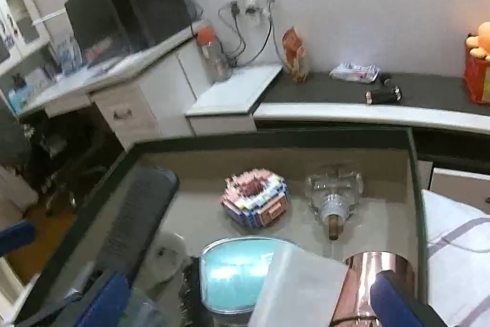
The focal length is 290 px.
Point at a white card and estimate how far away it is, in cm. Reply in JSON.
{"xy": [300, 297], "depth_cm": 14.4}
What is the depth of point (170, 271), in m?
0.220
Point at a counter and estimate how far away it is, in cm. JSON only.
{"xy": [418, 94], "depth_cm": 85.9}
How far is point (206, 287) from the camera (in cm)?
17.6
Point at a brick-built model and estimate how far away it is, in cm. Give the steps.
Pixel: (255, 197)
Edge pixels: (224, 211), (287, 187)
Size in pixels = √((287 − 224)² + (211 − 187)²) = 67 px
Actual size ≈ 5.6 cm
Depth = focal length × actual size / size in pixels = 290 × 5.6 / 67 = 24.2 cm
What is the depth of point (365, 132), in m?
0.215
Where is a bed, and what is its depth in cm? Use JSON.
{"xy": [488, 245], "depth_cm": 16.1}
